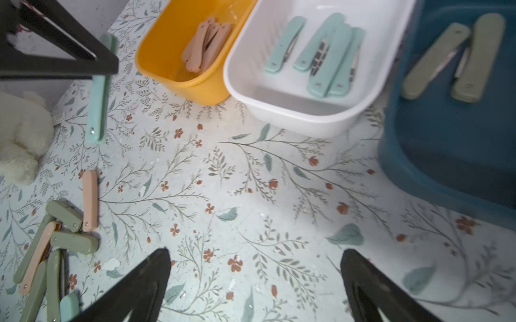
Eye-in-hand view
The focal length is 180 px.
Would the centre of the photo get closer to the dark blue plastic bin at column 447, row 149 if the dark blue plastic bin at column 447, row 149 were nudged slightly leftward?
yes
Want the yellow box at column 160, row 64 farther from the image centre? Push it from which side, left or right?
right
